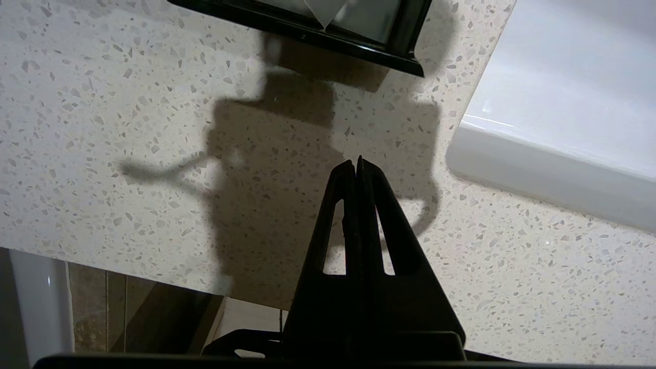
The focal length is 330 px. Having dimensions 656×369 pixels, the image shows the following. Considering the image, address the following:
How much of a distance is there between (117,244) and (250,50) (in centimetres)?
15.2

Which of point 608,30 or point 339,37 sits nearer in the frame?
point 339,37

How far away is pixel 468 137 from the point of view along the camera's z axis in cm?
28.8

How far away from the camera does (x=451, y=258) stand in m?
0.217

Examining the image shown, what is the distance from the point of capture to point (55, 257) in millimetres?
222

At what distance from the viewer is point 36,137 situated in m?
0.184

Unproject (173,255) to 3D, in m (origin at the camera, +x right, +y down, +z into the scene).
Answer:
(-0.101, 0.043, 0.220)

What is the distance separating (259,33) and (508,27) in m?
0.231

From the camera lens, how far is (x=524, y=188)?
0.205 metres

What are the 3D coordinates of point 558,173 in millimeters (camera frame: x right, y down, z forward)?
(194, -14, 280)

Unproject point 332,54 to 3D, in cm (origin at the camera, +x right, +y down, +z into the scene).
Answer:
(0.2, -6.6, 16.4)

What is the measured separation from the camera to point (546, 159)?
11.63 inches

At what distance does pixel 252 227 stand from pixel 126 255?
0.089 meters

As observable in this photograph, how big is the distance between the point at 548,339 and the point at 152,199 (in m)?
0.294

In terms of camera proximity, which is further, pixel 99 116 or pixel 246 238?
pixel 246 238

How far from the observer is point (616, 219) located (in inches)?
8.13

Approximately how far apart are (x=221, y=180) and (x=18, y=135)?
112mm

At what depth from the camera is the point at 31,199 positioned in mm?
202

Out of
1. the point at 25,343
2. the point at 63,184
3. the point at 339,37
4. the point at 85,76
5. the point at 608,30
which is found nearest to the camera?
the point at 339,37

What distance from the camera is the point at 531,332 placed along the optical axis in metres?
0.244

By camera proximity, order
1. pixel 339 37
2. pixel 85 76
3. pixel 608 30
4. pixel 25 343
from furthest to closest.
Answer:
1. pixel 25 343
2. pixel 608 30
3. pixel 85 76
4. pixel 339 37

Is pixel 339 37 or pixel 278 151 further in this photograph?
pixel 278 151

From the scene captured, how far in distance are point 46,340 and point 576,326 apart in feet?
2.678
